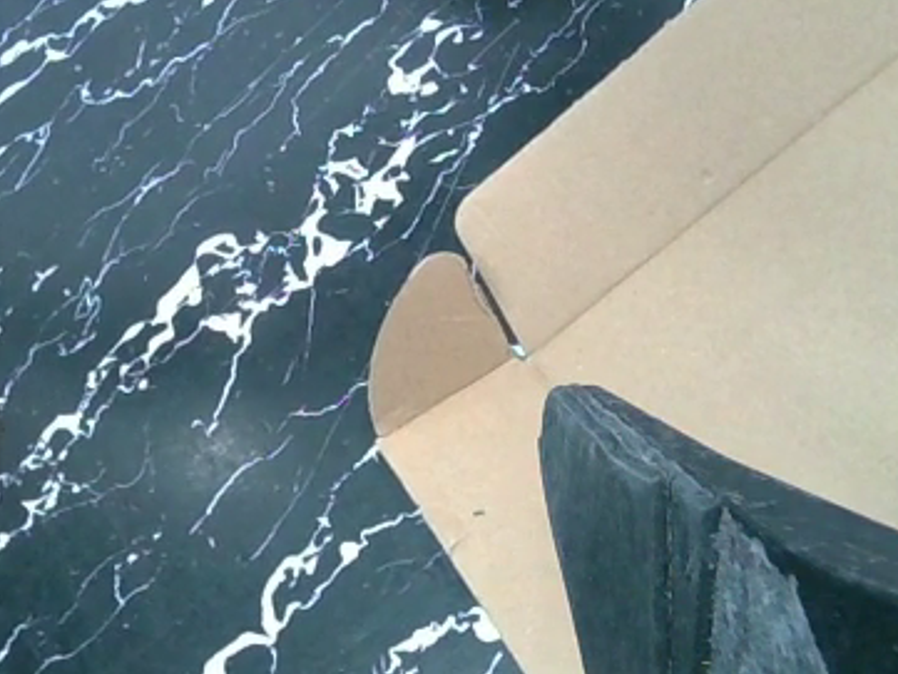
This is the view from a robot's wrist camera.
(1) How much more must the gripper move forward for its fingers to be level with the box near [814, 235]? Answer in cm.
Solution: 12.8 cm
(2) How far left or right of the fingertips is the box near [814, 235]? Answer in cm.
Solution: right 17.0 cm
